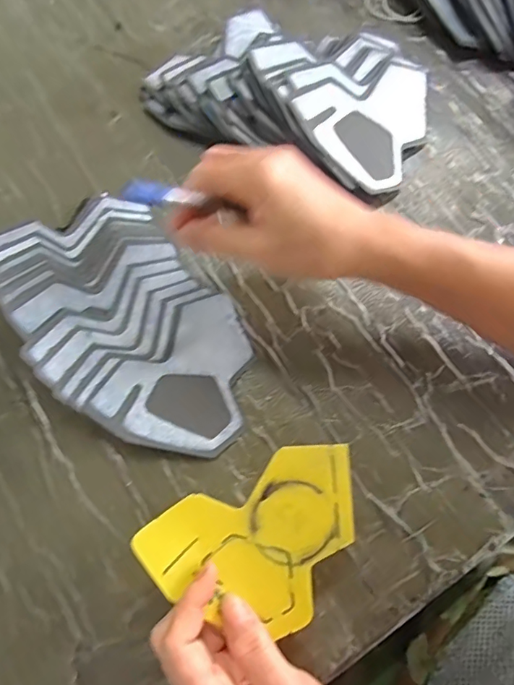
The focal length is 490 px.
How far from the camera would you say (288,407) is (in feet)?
1.153

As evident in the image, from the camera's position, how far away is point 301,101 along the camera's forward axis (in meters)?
0.374

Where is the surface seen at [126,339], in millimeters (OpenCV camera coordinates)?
(-93, -2, 348)

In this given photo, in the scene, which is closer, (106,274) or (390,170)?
(106,274)

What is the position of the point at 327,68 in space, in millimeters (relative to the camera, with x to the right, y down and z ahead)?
(55, -216, 390)

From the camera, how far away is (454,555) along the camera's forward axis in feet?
1.039

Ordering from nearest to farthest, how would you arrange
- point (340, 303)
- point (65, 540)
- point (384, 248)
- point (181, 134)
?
point (384, 248) < point (65, 540) < point (340, 303) < point (181, 134)

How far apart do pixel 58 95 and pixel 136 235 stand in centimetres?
17.5

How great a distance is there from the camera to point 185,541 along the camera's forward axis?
0.275m

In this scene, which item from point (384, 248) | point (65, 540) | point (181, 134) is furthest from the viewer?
point (181, 134)

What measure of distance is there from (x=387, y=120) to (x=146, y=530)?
0.351m

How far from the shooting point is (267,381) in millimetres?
357

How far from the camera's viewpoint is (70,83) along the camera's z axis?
17.17 inches

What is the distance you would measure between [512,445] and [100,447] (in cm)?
28.9

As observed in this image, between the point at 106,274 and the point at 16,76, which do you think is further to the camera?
the point at 16,76

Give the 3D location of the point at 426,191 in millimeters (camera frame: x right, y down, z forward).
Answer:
(139, -123, 404)

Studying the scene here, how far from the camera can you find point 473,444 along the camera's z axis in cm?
33.8

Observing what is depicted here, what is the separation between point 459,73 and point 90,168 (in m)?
0.330

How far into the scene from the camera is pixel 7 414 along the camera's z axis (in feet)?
1.157

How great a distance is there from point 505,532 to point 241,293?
248 mm

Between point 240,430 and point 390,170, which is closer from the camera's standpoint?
point 240,430

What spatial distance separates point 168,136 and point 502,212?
0.282m

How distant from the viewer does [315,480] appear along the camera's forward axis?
11.23 inches
